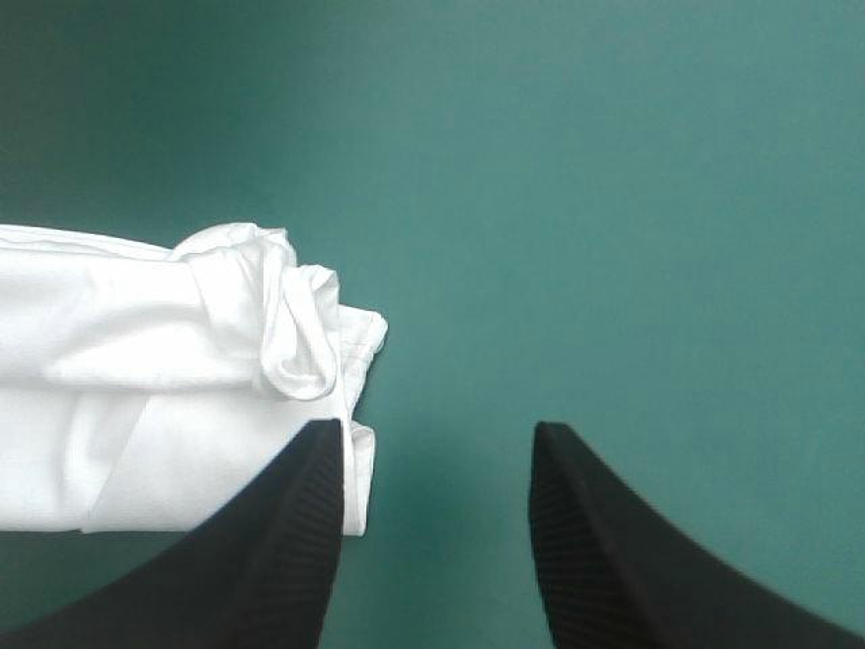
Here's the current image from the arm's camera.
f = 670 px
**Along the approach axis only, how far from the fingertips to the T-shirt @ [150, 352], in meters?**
about 0.160m

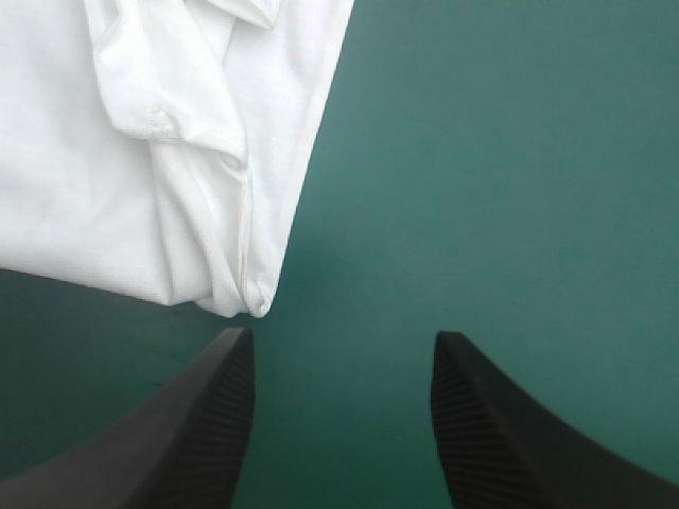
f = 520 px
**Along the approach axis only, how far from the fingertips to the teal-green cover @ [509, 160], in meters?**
about 0.167m

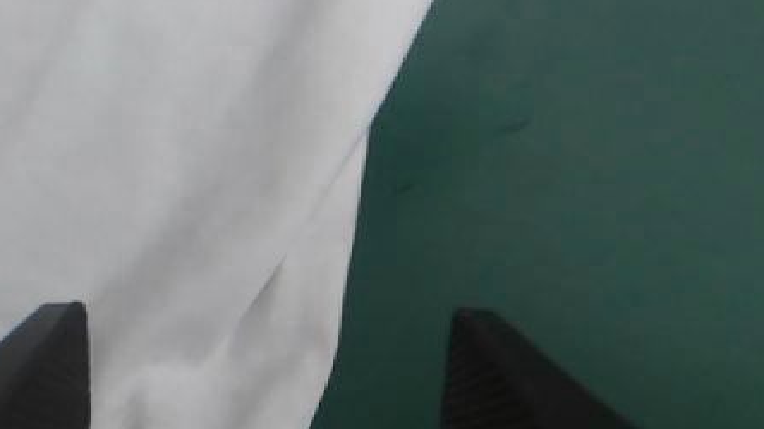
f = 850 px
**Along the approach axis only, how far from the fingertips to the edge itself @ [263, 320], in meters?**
about 0.096m

